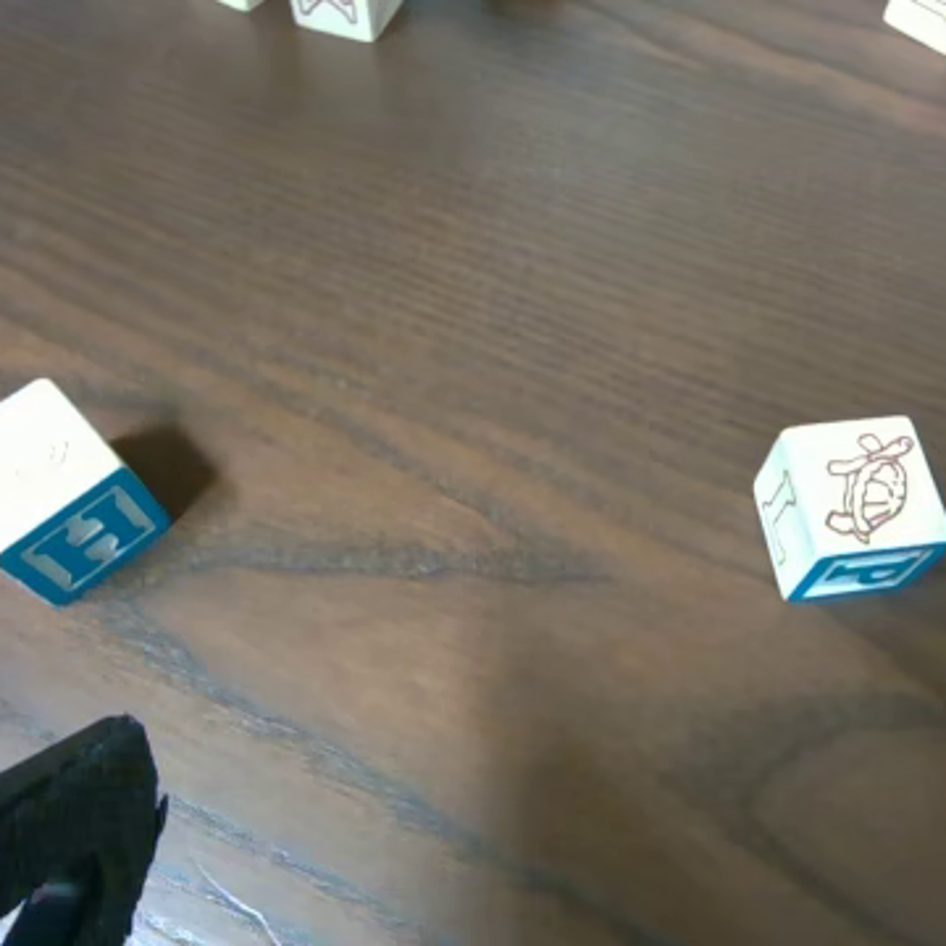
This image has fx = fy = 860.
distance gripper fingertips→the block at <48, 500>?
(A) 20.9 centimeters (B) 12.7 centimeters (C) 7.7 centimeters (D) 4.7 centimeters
B

